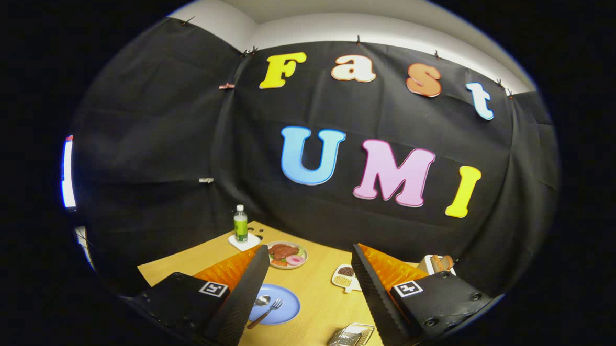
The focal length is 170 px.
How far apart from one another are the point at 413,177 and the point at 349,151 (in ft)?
1.12

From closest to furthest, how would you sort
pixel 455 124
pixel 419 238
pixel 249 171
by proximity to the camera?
pixel 455 124
pixel 419 238
pixel 249 171

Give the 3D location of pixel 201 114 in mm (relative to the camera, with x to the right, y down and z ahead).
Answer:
(-679, -431, 878)

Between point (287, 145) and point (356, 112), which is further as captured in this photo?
point (287, 145)

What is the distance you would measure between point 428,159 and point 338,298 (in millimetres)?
773

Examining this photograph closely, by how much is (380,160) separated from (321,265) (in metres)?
0.61

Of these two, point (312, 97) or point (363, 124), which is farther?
point (312, 97)

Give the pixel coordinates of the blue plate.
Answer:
[285, 310]

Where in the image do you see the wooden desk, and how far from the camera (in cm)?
(310, 299), 41.7 cm

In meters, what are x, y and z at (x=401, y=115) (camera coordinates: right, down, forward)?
(0.443, -0.325, 0.695)

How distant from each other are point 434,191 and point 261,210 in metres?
0.98

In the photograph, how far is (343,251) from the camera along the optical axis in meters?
0.78

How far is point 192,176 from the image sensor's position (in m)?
0.90

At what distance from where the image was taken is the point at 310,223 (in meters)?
0.90

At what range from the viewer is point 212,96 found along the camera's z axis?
2.981ft

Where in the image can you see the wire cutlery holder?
(351, 336)

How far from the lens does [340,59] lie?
768 mm

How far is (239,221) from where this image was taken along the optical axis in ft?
2.26

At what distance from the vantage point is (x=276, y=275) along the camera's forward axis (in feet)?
1.75

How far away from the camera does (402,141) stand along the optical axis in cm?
70.6
